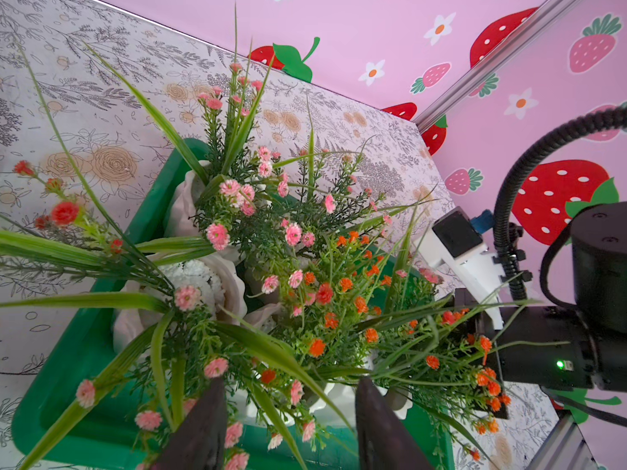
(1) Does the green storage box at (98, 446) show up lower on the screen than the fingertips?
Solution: yes
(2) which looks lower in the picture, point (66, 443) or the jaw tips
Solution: point (66, 443)
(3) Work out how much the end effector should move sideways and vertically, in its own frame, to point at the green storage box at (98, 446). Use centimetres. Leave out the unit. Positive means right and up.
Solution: [-11.1, -8.8]
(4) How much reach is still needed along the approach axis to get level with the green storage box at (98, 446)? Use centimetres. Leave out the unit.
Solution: 2.8
